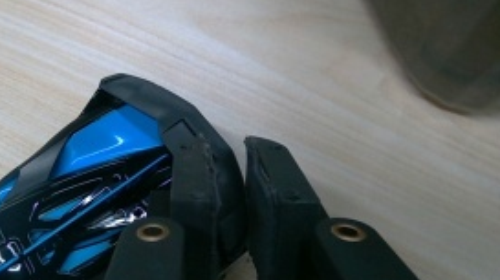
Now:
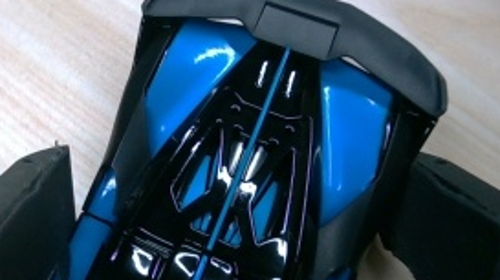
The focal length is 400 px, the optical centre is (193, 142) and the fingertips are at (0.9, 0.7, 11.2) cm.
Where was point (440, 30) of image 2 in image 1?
[227, 29]
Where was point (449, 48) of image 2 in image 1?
[234, 40]
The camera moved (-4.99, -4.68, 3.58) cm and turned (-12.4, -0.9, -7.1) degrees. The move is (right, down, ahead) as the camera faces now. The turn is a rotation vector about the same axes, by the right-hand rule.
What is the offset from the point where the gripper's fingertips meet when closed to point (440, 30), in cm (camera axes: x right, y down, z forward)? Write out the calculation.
In image 1: (227, 29)
Lens distortion: small
Corrected for the turn = (227, 29) rotated by (12.4, 0.9, 7.1) degrees = (257, -66)
Shift in x = 257 - 440 = -183 px
Pixels from centre = 257 - 193 = 64 px
Depth = (focal length * move right - pixels from centre * move ahead) / shift = (400 * (-4.99) - 64 * 3.58) / (-183) = (-1996 - 229.12) / (-183) = -2225.12 / (-183) = 12.2 cm
Right of the camera = (x - centre x) * depth / focal length = (440 - 193) * 12.2 / 400 = 7.5 cm
Down from the camera = (y - centre y) * depth / focal length = (30 - 142) * 12.2 / 400 = -3.4 cm
Offset = (right, down, depth) - fingertips = (7.5, -3.4, 12.2) - (0.9, 0.7, 11.2) = (6.6, -4.1, 1.0) cm
Between the fingers? no
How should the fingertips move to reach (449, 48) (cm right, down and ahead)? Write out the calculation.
In image 1: (234, 40)
Lens distortion: small
Corrected for the turn = (234, 40) rotated by (12.4, 0.9, 7.1) degrees = (263, -52)
Shift in x = 263 - 449 = -186 px
Pixels from centre = 263 - 193 = 70 px
Depth = (focal length * move right - pixels from centre * move ahead) / shift = (400 * (-4.99) - 70 * 3.58) / (-186) = (-1996 - 250.6) / (-186) = -2246.6 / (-186) = 12.1 cm
Right of the camera = (x - centre x) * depth / focal length = (449 - 193) * 12.1 / 400 = 7.7 cm
Down from the camera = (y - centre y) * depth / focal length = (48 - 142) * 12.1 / 400 = -2.8 cm
Offset = (right, down, depth) - fingertips = (7.7, -2.8, 12.1) - (0.9, 0.7, 11.2) = (6.8, -3.5, 0.9) cm
Between the fingers? no
